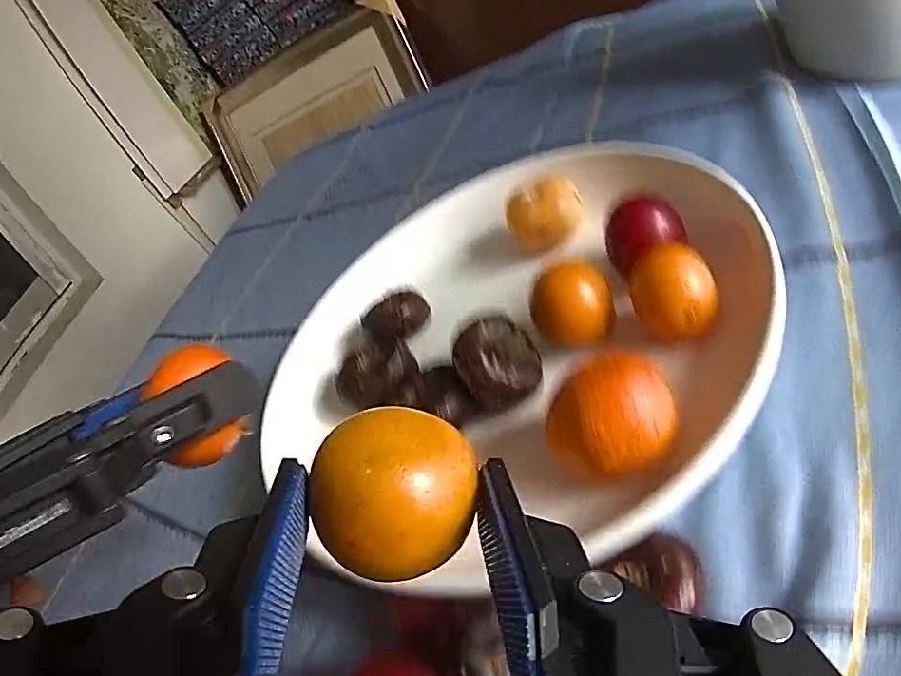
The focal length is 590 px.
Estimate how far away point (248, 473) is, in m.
0.340
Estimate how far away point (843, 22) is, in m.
0.244
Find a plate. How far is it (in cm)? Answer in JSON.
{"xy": [456, 252], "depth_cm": 35.6}
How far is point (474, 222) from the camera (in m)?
0.354
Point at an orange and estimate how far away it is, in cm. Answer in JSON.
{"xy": [392, 475], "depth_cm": 10.9}
